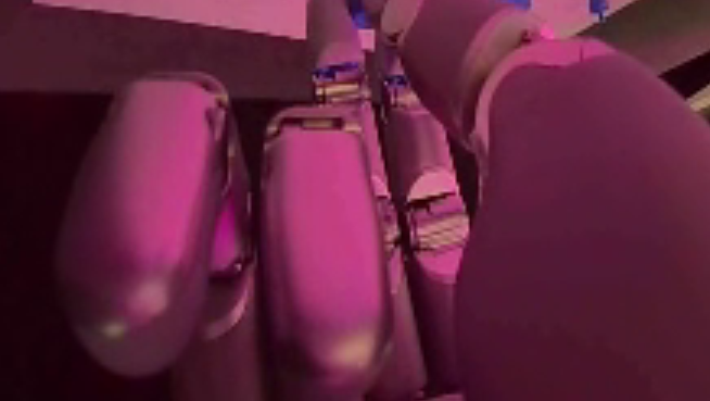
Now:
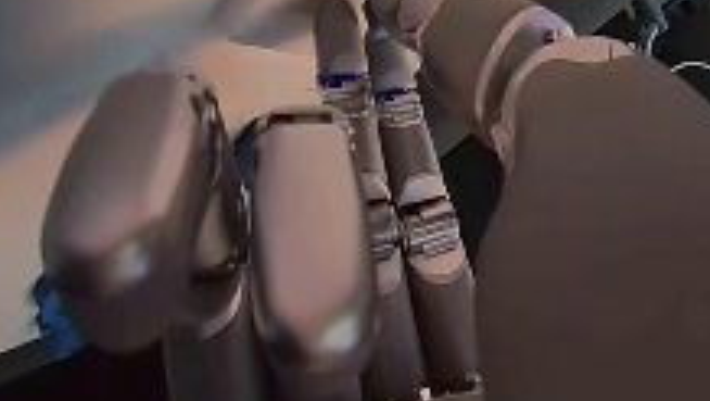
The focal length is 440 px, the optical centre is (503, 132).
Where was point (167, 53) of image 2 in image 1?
out of view
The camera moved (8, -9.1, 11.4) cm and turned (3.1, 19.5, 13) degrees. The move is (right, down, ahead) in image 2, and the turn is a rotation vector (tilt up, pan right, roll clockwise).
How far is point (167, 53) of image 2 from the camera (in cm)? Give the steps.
Same point in image 1: out of view, so can't triangulate
Depth ≈ 10.5 cm
